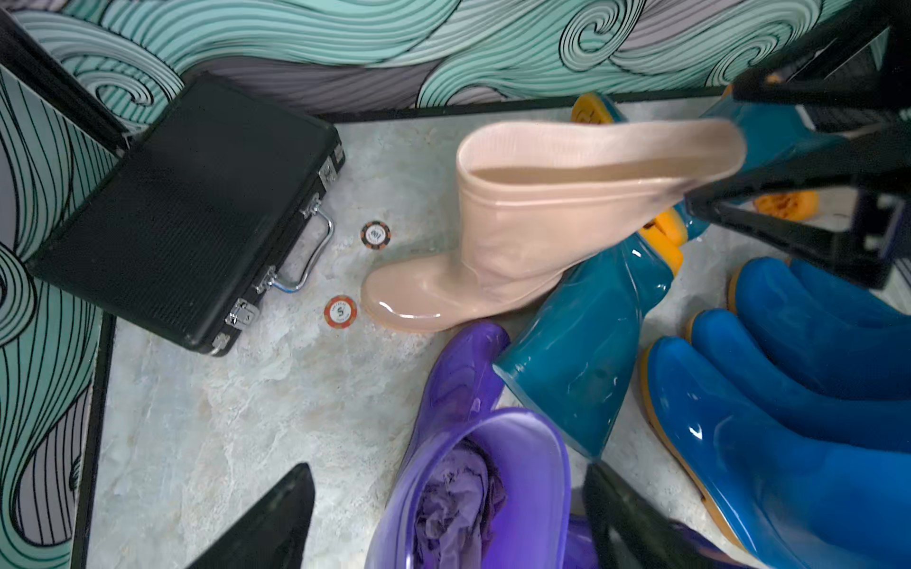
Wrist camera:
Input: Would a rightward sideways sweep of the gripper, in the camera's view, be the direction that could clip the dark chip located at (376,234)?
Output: no
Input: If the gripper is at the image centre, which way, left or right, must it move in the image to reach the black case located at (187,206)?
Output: left
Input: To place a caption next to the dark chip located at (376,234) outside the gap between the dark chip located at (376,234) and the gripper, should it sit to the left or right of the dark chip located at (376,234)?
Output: left
